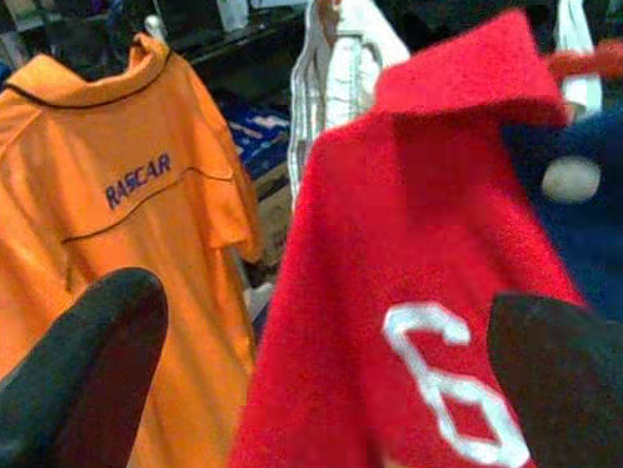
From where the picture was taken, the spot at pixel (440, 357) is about 22cm away.
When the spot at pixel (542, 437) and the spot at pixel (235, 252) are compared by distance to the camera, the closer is the spot at pixel (542, 437).
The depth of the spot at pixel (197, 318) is 71cm.
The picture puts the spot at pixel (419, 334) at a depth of 22cm.
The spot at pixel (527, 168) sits 16cm from the camera.
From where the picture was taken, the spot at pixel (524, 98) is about 14cm away.
